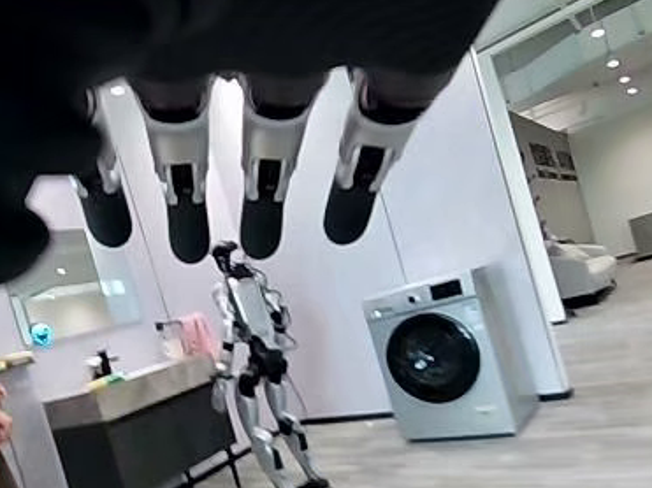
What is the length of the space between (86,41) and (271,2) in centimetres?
2.9

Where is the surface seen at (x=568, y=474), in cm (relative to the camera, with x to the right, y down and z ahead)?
(81.7, 79.7, 201.4)

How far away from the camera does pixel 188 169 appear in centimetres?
16.9

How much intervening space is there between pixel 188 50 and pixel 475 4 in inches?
1.71

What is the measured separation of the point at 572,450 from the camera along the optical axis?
2255 millimetres

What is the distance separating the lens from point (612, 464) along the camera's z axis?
2.03m

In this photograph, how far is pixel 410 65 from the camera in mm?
109

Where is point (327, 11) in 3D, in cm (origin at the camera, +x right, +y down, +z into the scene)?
(0.0, -3.3, 8.7)

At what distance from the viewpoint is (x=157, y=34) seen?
6.8cm

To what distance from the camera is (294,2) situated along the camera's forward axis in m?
0.08

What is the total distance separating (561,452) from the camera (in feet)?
7.41

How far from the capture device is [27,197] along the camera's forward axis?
6.7 cm

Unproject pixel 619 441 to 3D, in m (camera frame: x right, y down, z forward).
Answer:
(1.069, 0.745, 2.238)

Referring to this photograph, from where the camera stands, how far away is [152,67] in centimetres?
9.2
